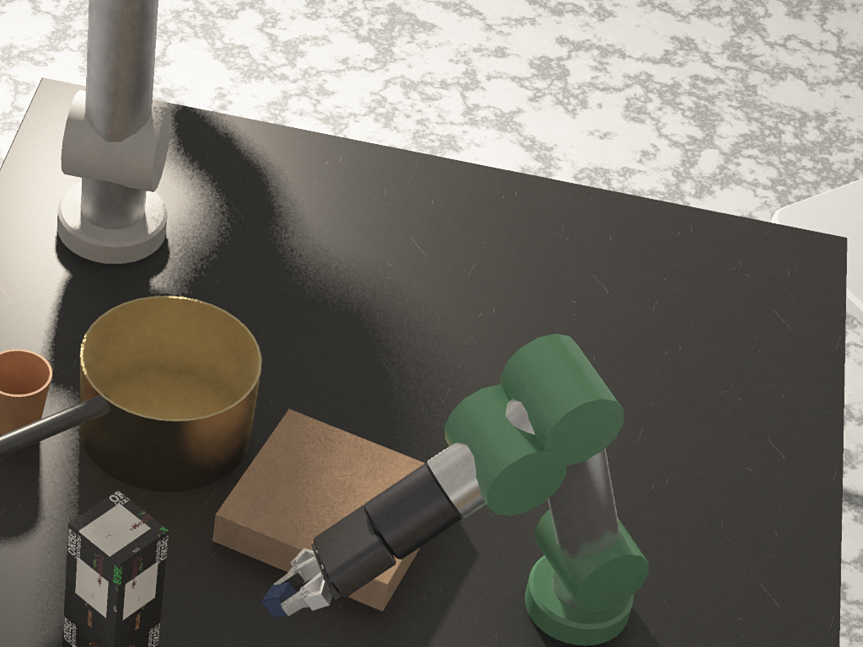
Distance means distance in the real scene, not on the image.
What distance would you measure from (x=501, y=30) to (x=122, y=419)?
2.02 metres

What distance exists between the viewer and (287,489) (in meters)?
2.59

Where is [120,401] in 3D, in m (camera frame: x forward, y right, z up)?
(2.706, -0.357, -0.089)

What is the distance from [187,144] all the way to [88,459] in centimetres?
58.2

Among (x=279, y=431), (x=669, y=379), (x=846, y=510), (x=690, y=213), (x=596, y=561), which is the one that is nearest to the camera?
(x=596, y=561)

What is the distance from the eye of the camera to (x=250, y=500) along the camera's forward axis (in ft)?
8.42

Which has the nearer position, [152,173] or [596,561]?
[596,561]

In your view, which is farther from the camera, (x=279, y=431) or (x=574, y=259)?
(x=574, y=259)

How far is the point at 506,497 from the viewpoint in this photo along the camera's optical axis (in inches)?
90.31

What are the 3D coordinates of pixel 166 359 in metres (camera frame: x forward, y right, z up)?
(2.743, -0.308, -0.042)

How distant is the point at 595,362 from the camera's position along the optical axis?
2870 millimetres

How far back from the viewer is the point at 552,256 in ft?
9.86

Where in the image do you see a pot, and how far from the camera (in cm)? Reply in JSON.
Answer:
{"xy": [161, 381], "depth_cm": 273.9}

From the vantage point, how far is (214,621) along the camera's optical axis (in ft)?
8.18

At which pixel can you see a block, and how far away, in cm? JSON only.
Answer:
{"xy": [277, 598], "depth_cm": 230.9}

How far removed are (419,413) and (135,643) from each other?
516 millimetres

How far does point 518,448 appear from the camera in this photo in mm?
2267

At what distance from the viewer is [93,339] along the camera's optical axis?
8.679 feet

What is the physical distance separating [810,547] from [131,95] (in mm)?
937
